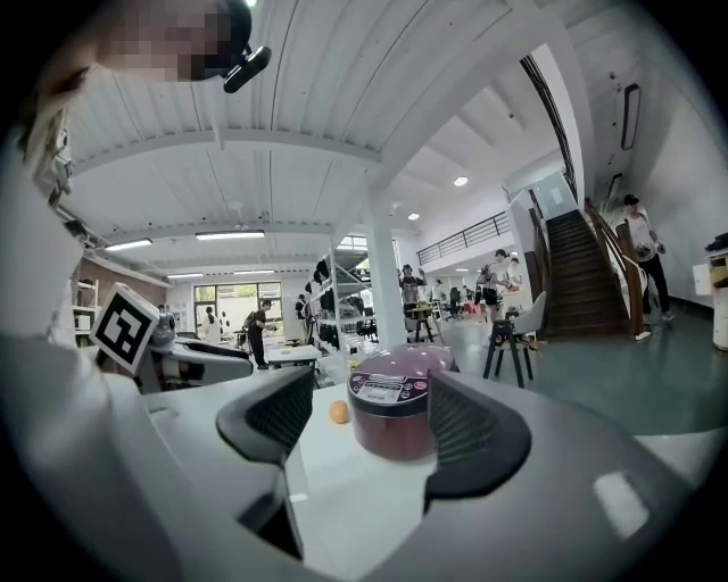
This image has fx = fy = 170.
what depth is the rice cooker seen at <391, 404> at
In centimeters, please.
Around 26.4 centimeters

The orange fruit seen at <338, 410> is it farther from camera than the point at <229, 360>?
Yes

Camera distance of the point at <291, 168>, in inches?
Around 68.6 inches

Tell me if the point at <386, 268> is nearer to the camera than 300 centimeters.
Yes

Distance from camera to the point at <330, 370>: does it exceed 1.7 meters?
Yes

